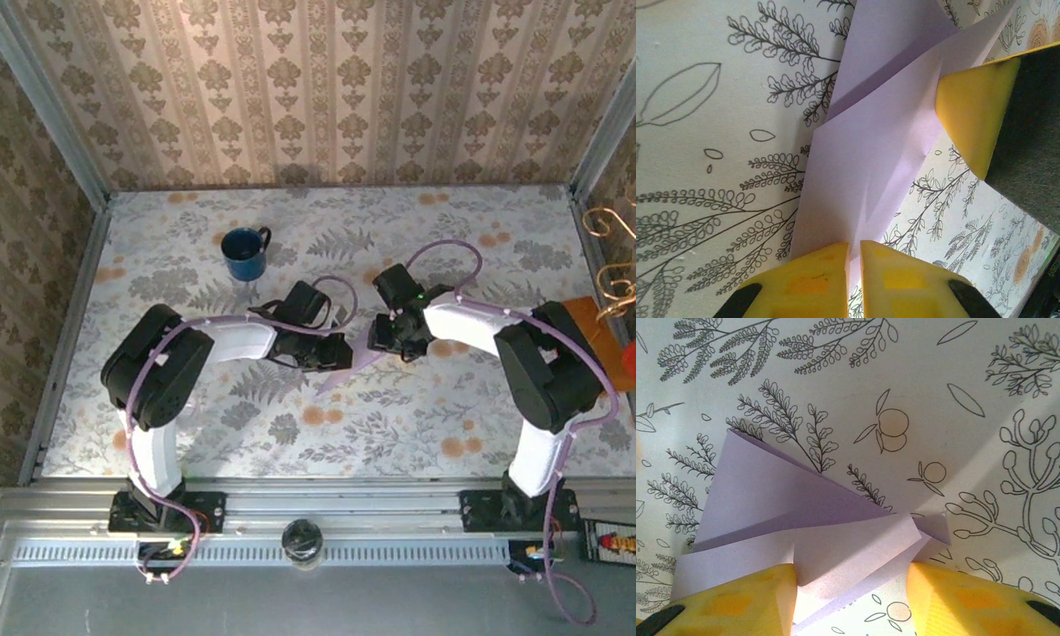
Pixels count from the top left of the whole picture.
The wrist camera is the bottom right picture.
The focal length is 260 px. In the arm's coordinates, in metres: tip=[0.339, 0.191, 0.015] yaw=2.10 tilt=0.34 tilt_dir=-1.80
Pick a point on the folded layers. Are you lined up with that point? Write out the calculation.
Folded layers: at (788, 497)
Going straight down, the gripper lands at: (853, 575)
Offset right in the image ≈ -0.023 m
Offset up in the image ≈ 0.028 m
Image right, in the arm's axes = (cos(yaw), sin(yaw)) = (cos(2.10), sin(2.10)) = (-0.505, 0.863)
Image up, in the arm's axes = (-sin(yaw), cos(yaw)) = (-0.863, -0.505)
Move = offset right × image right + offset up × image up = -0.023 × (-0.505, 0.863) + 0.028 × (-0.863, -0.505) = (-0.013, -0.034) m
New position = tip + move = (0.339, 0.191) + (-0.013, -0.034) = (0.326, 0.157) m
Length of the move = √((-0.013)² + (-0.034)²) = 0.036 m
Lined up (within 0.02 m)? 0.036 ≥ 0.02, so no
